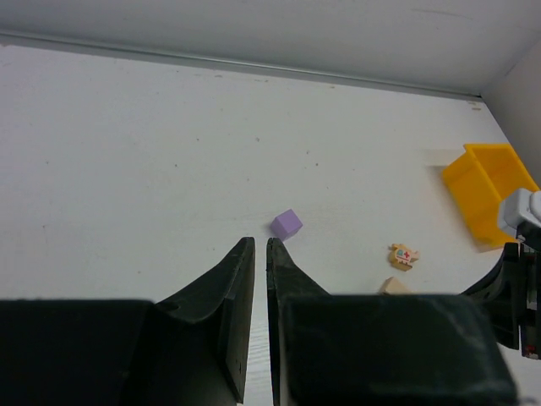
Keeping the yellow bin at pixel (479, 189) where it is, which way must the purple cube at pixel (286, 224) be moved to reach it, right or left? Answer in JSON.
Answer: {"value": "right"}
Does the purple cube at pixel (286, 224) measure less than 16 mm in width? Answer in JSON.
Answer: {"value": false}
